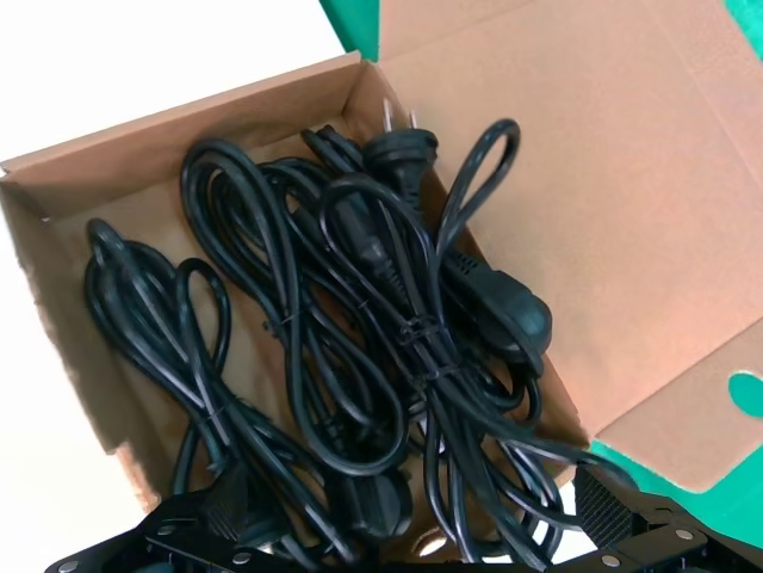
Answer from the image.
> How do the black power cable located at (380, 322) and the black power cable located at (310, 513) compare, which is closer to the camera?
The black power cable located at (310, 513)
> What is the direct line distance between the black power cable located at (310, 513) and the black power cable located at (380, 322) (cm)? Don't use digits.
Nine centimetres
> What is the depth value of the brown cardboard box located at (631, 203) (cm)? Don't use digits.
Twenty-six centimetres
